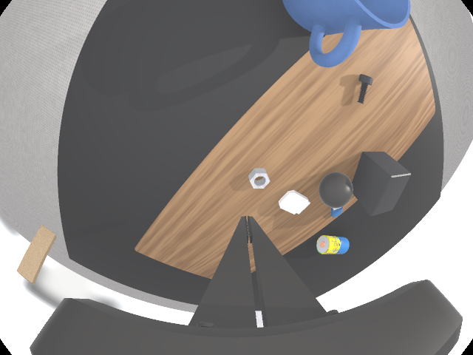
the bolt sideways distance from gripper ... right by 12.1cm
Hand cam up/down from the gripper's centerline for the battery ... down
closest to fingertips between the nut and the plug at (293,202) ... the nut
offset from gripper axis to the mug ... right by 5.7cm, then up by 14.6cm
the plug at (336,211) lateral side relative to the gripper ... right
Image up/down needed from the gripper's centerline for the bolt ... up
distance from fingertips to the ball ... 10.7cm
